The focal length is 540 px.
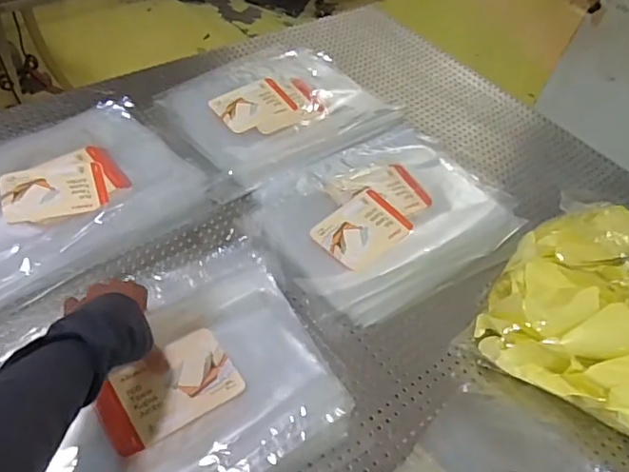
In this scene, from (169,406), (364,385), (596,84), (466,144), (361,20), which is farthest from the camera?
(596,84)

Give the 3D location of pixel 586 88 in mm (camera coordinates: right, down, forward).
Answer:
(770, -420, 1592)

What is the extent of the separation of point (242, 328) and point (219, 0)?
2.387 metres

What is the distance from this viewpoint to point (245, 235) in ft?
2.323

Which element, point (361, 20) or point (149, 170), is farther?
point (361, 20)

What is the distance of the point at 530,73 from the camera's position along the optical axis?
253.2 cm

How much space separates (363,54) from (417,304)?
0.585 m

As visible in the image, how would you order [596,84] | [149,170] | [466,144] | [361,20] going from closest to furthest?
1. [149,170]
2. [466,144]
3. [361,20]
4. [596,84]

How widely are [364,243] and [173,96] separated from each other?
427 millimetres

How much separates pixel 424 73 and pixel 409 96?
81 millimetres

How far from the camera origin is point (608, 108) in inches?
62.14

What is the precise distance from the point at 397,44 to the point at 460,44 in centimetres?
176.8

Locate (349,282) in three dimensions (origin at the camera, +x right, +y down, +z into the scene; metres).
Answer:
(0.043, 0.058, 0.680)

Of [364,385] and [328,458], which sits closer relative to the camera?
[328,458]

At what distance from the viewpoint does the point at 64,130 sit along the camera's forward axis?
80.0 centimetres

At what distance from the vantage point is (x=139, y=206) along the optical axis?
2.233 feet

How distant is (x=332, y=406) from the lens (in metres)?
0.574

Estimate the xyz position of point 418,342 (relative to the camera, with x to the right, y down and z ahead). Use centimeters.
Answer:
(12.7, 13.0, 67.5)

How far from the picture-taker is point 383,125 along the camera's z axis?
87.3 cm

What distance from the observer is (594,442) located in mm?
652

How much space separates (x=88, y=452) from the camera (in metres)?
0.494

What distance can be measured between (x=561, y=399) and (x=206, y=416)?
1.364 feet

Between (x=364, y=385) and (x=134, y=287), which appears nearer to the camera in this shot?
(x=134, y=287)
